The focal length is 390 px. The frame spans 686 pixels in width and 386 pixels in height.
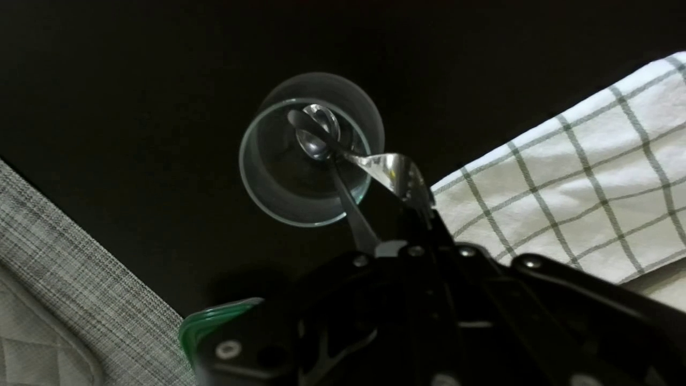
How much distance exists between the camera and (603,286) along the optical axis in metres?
0.109

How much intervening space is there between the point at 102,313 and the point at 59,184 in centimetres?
12.9

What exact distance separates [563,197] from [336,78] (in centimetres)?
19.6

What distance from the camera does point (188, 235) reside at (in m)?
0.344

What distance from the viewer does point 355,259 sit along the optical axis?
12.0 centimetres

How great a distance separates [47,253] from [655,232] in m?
0.513

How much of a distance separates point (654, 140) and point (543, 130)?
7.3cm

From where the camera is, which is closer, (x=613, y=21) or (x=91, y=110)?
(x=613, y=21)

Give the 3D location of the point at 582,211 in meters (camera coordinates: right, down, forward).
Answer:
(0.183, 0.013, 0.305)

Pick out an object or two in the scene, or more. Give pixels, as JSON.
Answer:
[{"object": "glass cup", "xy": [306, 223]}, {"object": "fork", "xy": [394, 169]}]

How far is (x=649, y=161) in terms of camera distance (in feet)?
0.922

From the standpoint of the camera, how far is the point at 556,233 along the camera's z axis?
1.032 ft

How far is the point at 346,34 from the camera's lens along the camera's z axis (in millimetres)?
285

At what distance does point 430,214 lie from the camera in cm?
16.0

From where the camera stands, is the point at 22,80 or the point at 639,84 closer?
the point at 639,84

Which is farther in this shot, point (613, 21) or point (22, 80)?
point (22, 80)

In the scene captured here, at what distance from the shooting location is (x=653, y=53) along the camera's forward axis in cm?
28.0

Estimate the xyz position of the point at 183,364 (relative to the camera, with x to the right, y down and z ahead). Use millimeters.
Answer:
(-34, 35, 81)
